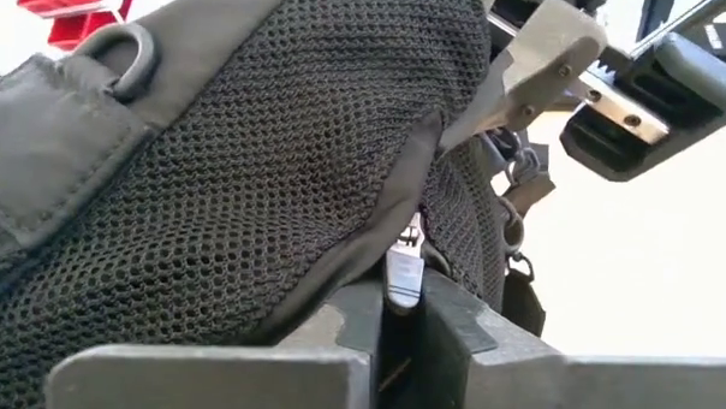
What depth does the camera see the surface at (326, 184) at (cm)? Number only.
9.7
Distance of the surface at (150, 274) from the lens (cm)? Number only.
8.2
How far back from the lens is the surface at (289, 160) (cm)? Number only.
9.7
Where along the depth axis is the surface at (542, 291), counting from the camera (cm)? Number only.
36.6
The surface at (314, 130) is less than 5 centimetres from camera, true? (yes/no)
No.
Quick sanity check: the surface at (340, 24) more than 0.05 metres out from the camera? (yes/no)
Yes.
